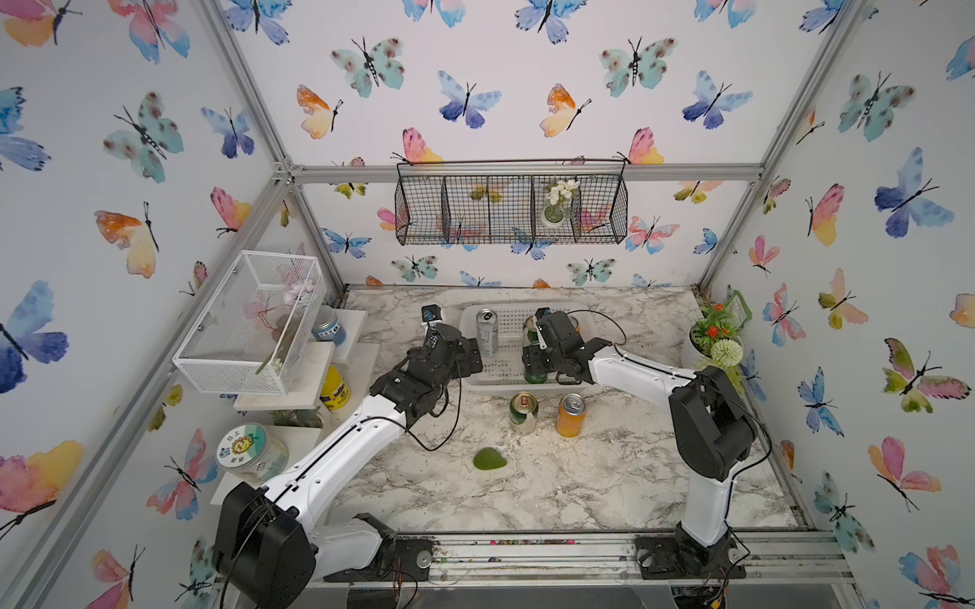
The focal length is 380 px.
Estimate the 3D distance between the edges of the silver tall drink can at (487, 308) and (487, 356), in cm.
14.0
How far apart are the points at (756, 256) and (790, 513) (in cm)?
62.4
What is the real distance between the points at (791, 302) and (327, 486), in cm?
101.4
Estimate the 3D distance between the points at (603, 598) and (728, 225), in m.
0.979
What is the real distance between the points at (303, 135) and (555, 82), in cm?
59.2
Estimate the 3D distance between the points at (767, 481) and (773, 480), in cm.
1.4
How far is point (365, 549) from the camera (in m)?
0.619
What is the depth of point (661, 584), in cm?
72.5
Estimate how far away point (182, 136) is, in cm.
68.8
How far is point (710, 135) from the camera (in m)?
0.905
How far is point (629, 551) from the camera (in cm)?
76.5
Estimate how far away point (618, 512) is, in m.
0.813
